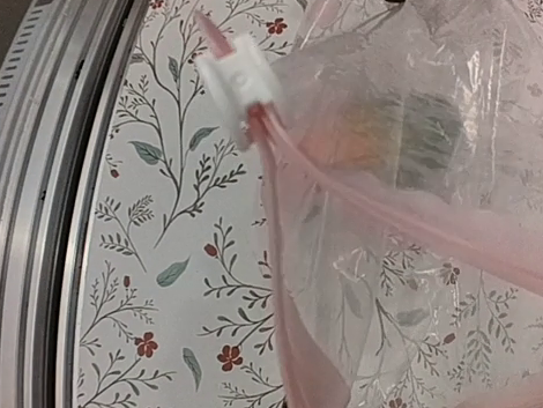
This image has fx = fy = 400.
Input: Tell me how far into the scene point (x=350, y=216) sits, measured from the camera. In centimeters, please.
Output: 27.5 centimeters
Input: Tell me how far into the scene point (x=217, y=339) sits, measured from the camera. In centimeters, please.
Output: 26.6 centimeters
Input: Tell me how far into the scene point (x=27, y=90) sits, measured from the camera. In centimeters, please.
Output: 33.6 centimeters
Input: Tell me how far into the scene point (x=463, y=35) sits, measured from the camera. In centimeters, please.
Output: 31.9 centimeters
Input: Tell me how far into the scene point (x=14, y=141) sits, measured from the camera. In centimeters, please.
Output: 32.2 centimeters
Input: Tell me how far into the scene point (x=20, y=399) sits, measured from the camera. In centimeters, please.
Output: 26.1 centimeters
